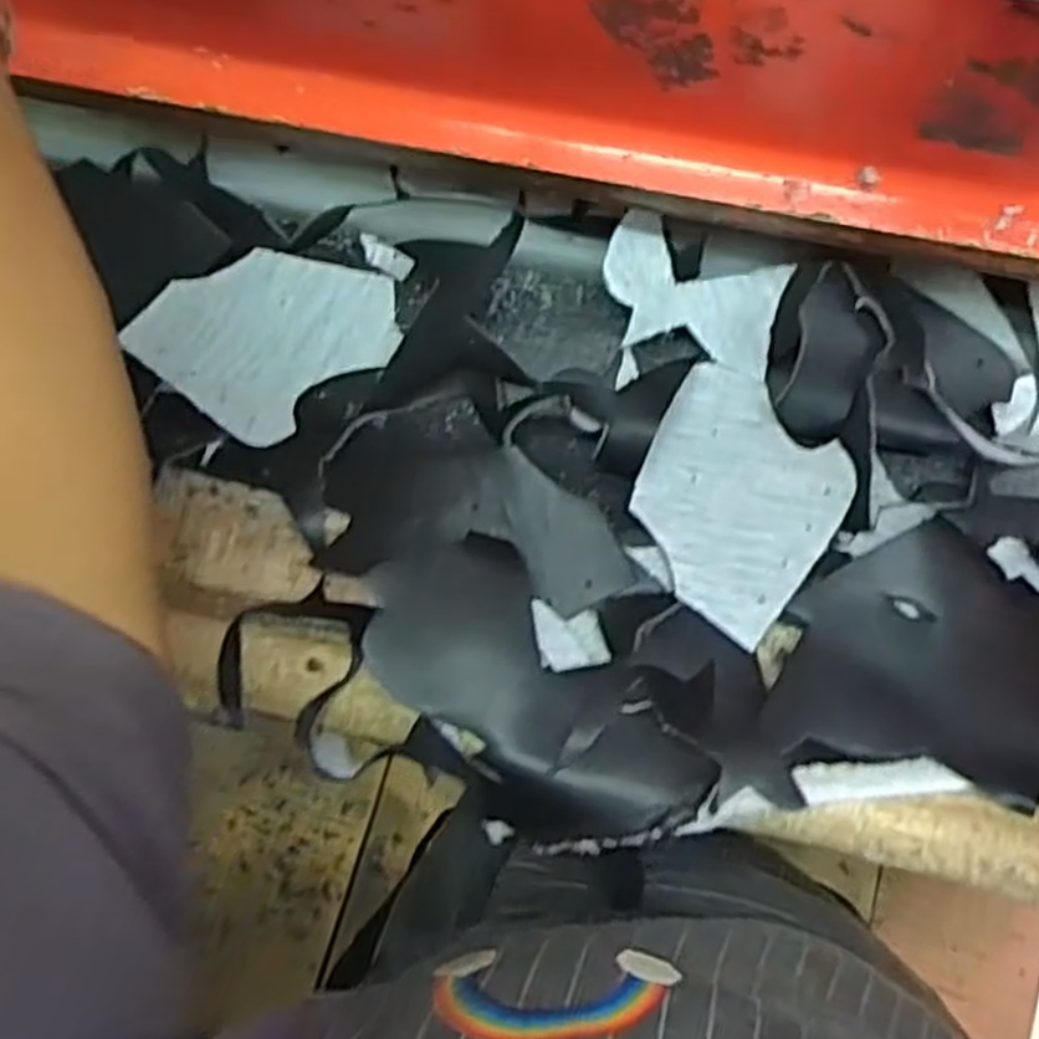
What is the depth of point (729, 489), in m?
0.446
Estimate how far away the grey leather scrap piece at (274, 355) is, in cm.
50.0
